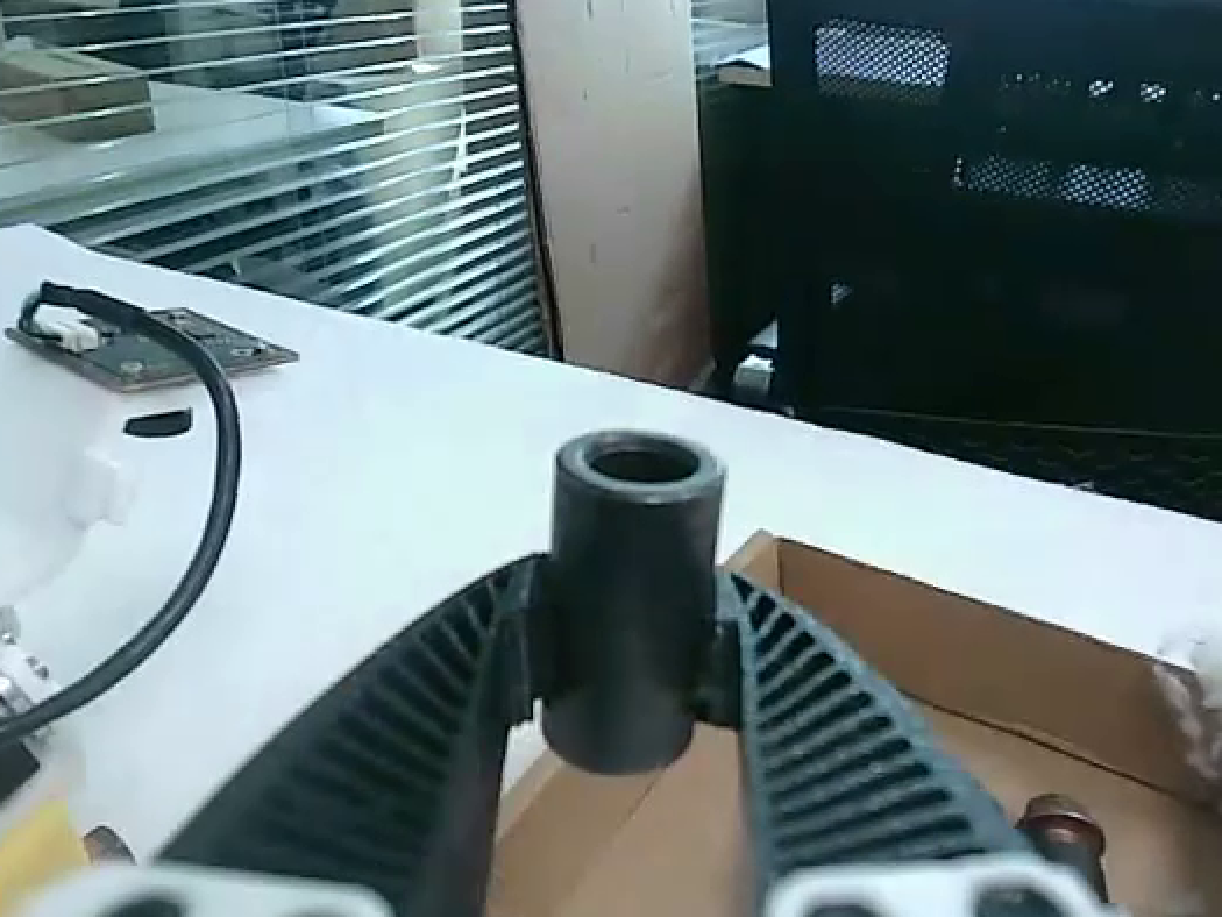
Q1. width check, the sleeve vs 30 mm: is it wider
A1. no

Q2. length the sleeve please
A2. 42 mm

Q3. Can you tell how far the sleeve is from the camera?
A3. 118 mm

